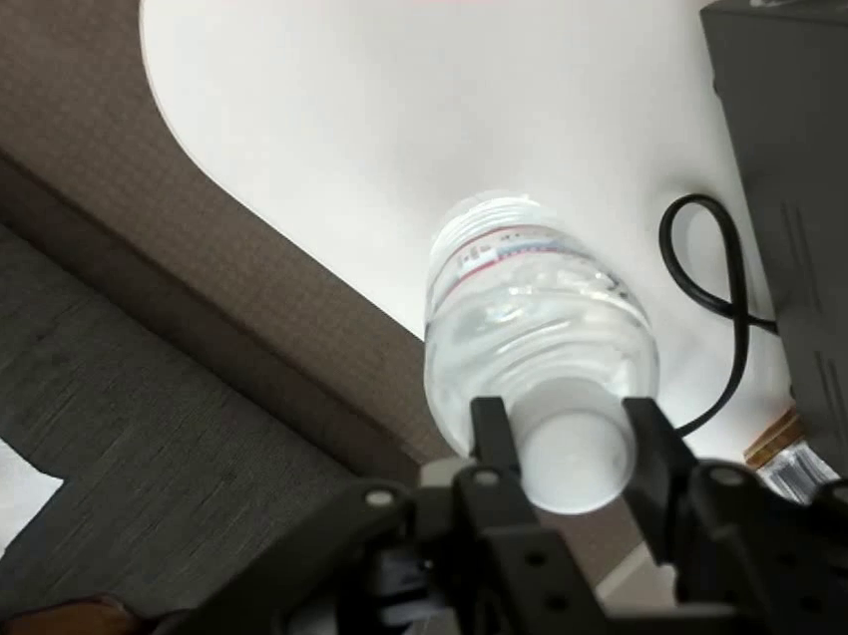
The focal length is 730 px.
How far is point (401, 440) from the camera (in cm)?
125.3
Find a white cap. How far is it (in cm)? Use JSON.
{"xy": [573, 435], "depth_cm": 15.4}
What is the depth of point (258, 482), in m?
0.813
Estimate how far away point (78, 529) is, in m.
0.808
